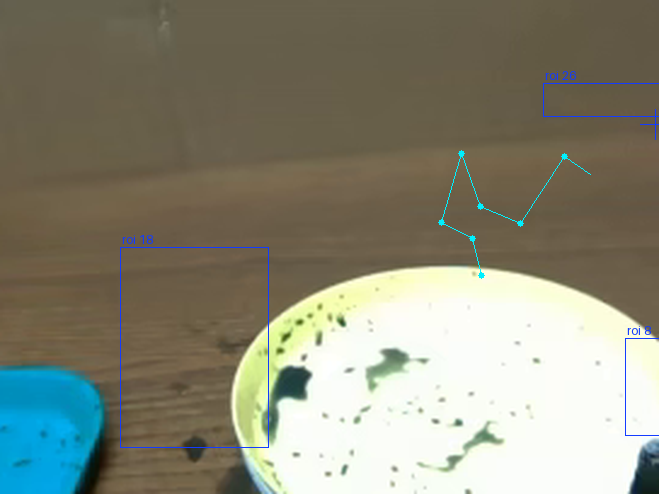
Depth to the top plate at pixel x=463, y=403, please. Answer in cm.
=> In this image, the depth of the top plate at pixel x=463, y=403 is roughly 36.1cm.
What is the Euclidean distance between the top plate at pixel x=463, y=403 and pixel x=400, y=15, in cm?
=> The estimated distance from pixel x=400, y=15 to the top plate at pixel x=463, y=403 is 30.8cm.
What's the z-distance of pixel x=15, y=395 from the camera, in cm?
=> Relative to the camera, pixel x=15, y=395 sits at a depth of 39.0cm.
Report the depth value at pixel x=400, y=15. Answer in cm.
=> In this image, the depth of pixel x=400, y=15 is roughly 56.1cm.
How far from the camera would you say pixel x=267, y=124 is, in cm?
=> The z-distance from the camera to pixel x=267, y=124 is 60.9cm.
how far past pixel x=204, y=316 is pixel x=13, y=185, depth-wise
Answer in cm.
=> Taking pixel x=204, y=316 as the reference, pixel x=13, y=185 is farther away by 19.5cm.
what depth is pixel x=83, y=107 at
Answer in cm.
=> From where the picture was taken, pixel x=83, y=107 is about 61.3cm away.
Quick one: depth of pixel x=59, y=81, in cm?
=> From the lens, pixel x=59, y=81 is about 60.3cm away.
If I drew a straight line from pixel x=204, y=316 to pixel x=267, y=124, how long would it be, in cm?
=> The vector from pixel x=204, y=316 to pixel x=267, y=124 has a length of 20.6cm.
